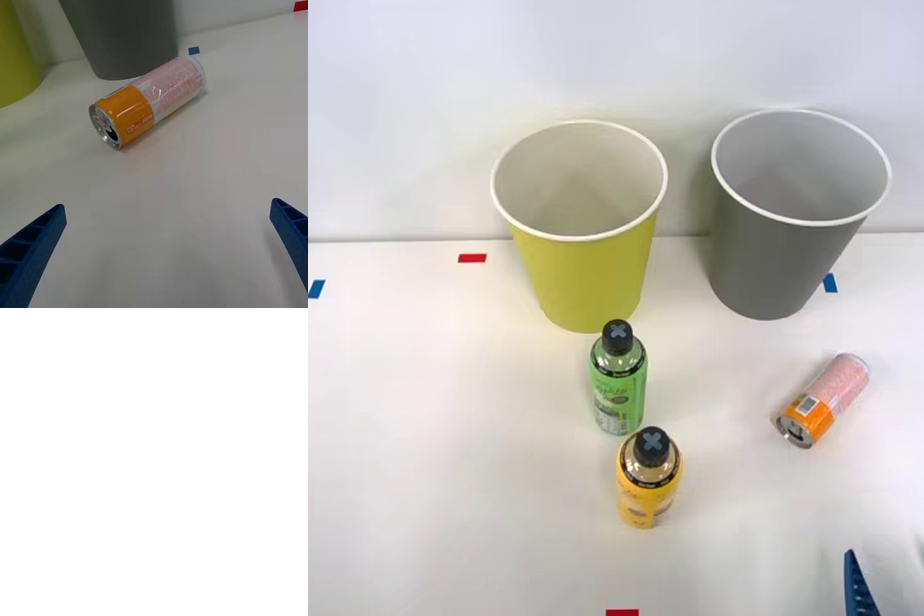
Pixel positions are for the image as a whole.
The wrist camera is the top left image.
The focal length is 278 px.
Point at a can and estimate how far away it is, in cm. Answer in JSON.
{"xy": [149, 102], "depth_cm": 27.8}
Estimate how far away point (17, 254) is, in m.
0.115
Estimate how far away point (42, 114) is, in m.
0.400
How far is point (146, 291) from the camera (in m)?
0.163
